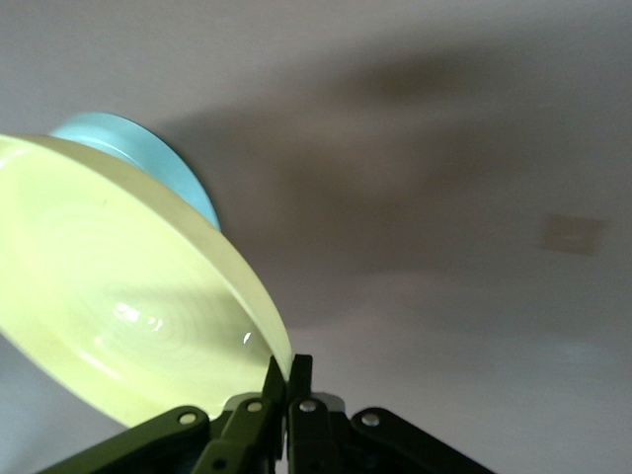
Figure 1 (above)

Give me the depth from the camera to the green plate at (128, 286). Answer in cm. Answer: Approx. 17.4 cm.
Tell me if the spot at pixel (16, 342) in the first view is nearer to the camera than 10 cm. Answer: Nope.
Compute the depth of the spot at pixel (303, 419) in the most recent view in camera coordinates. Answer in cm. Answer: Approx. 11.0 cm.
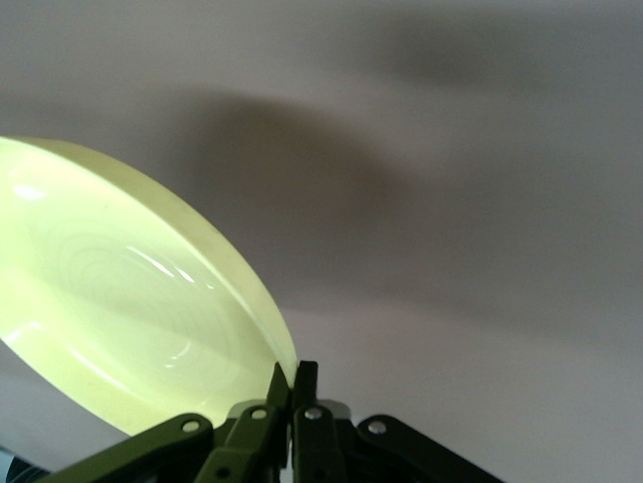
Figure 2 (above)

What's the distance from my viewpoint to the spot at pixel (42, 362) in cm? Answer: Approx. 19.5 cm.
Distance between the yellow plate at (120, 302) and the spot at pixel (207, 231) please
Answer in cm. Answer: Approx. 8.7 cm.
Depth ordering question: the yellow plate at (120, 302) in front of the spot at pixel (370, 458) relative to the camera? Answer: Nope.
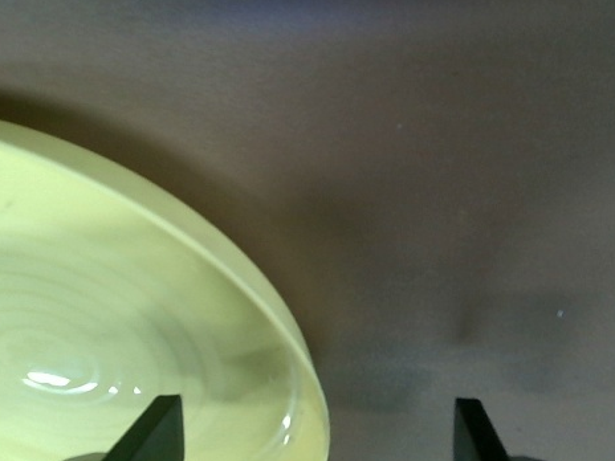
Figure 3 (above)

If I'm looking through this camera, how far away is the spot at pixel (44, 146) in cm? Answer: Approx. 11.8 cm.
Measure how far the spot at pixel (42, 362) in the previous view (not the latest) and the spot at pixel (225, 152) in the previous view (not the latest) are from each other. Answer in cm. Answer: Approx. 17.9 cm.
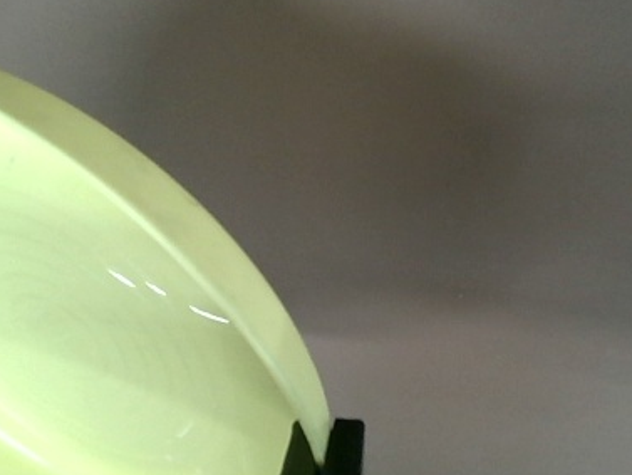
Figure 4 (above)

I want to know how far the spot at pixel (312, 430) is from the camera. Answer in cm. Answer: Approx. 14.0 cm.
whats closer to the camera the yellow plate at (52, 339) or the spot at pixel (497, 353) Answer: The yellow plate at (52, 339).
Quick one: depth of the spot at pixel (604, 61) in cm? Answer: Approx. 23.8 cm.
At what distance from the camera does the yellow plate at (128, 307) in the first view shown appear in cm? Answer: Approx. 18.4 cm.
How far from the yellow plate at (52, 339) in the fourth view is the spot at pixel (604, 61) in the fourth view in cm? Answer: Approx. 21.4 cm.
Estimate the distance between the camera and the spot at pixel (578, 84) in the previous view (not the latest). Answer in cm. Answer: Approx. 10.0 cm.
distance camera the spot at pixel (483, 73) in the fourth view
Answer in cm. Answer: Approx. 25.4 cm.
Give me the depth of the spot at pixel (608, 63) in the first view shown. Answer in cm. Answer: Approx. 17.3 cm.
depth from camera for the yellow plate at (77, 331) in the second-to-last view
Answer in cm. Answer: Approx. 15.9 cm.
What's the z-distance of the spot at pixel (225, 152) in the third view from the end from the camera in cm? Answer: Approx. 29.8 cm.
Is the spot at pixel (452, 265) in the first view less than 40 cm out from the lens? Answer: Yep.
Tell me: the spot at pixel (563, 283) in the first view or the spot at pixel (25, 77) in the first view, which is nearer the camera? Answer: The spot at pixel (563, 283) in the first view.
